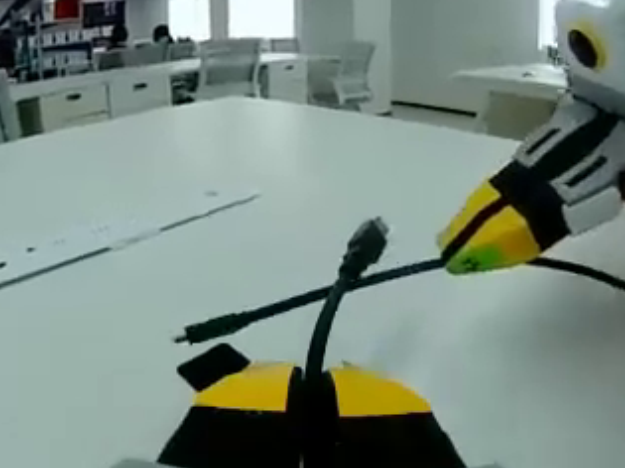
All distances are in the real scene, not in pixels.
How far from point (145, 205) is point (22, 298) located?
0.187 m

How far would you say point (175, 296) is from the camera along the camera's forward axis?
0.280 metres

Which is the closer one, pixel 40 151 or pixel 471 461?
pixel 471 461

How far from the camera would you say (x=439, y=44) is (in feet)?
15.014

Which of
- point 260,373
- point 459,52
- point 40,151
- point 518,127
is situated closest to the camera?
point 260,373

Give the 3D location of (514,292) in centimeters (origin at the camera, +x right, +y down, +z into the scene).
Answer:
(14.4, 4.6, 27.5)

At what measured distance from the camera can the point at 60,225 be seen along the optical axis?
36.9 cm

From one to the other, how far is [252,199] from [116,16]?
534.1cm

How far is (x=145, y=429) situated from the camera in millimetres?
177

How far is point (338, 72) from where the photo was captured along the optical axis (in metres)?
3.400

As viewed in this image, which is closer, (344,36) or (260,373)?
(260,373)

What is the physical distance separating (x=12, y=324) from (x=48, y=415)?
95mm

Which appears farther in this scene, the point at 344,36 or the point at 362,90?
the point at 344,36

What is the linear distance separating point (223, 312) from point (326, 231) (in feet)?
0.450

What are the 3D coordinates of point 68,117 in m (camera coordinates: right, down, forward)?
(-1.316, -0.580, 1.912)

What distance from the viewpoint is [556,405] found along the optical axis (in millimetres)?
179

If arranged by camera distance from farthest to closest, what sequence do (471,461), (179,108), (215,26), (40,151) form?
(215,26)
(179,108)
(40,151)
(471,461)

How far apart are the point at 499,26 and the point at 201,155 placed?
4.692m

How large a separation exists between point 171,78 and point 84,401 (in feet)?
8.839

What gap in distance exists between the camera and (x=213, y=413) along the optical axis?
8.4cm

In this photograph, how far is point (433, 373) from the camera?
0.214 metres

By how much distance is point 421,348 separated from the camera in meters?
0.233

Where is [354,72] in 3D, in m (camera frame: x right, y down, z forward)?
(0.378, -1.415, 3.486)
